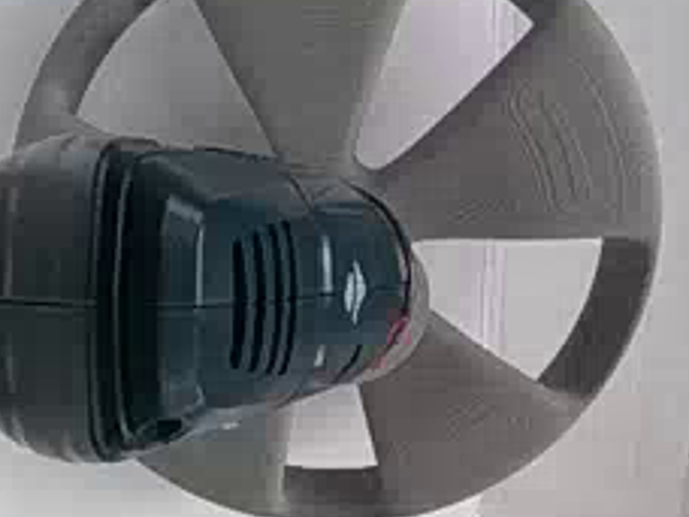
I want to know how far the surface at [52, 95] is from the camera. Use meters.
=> From the viewpoint of this photo, the surface at [52, 95] is 0.276 meters away.
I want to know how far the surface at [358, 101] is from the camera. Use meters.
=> From the viewpoint of this photo, the surface at [358, 101] is 0.271 meters away.
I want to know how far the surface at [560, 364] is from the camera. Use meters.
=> From the viewpoint of this photo, the surface at [560, 364] is 0.326 meters away.
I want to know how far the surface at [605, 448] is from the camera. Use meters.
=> From the viewpoint of this photo, the surface at [605, 448] is 1.137 meters away.
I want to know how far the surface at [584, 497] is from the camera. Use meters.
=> From the viewpoint of this photo, the surface at [584, 497] is 1.158 meters away.
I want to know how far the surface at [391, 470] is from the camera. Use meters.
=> From the viewpoint of this photo, the surface at [391, 470] is 0.321 meters away.
